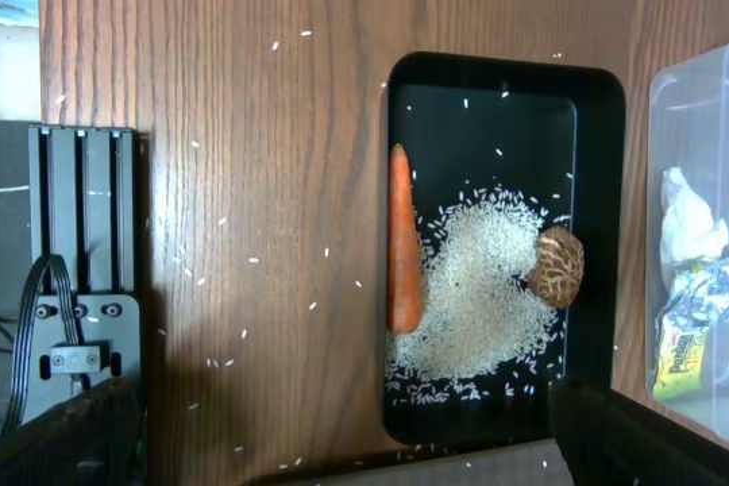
Q: Quick one: gripper-relative move to the shallow black rectangular tray seen at 544,110, all three components?
A. left 16 centimeters, then up 2 centimeters, then forward 29 centimeters B. right 16 centimeters, then up 2 centimeters, then forward 29 centimeters
A: B
Q: sideways offset the carrot seen at 405,289 vs gripper
A. right 4 centimeters B. left 4 centimeters
A: A
Q: Forward gap along the gripper's axis between gripper tips and the carrot seen at 405,289?
A. 12 centimeters B. 19 centimeters
A: B
